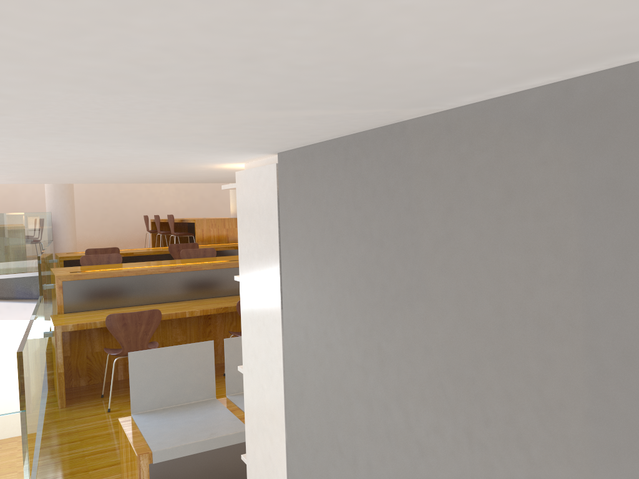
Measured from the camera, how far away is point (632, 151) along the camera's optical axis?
680mm

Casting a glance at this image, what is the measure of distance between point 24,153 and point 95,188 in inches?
401

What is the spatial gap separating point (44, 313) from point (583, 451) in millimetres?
4523

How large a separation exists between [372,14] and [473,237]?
53 centimetres

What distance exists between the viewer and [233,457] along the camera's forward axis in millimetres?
3142

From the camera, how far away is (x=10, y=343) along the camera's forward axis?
10289 millimetres

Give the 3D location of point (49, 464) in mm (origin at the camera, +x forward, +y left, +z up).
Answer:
(3097, 1511, -1263)

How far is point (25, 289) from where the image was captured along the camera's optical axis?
7.32 metres

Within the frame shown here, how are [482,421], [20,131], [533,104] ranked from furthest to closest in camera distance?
[20,131] → [482,421] → [533,104]

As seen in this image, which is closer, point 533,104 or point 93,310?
point 533,104

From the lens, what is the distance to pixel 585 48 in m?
0.61

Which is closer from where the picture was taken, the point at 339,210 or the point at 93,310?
the point at 339,210

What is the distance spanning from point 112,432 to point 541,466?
10.8 feet

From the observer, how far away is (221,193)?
1214 cm

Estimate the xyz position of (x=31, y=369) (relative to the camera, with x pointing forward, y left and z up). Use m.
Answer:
(2.99, 1.56, -0.70)

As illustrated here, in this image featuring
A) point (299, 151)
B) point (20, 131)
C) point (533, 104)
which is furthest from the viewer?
point (299, 151)

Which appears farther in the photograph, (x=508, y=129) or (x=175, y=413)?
(x=175, y=413)

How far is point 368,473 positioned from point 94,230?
10706 mm

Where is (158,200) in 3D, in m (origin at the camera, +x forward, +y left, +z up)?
(11.49, 3.35, 0.81)

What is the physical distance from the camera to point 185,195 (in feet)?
38.6

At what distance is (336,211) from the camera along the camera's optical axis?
132cm

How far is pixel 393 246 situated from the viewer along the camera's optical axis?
3.70 feet

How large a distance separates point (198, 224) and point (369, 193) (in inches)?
286
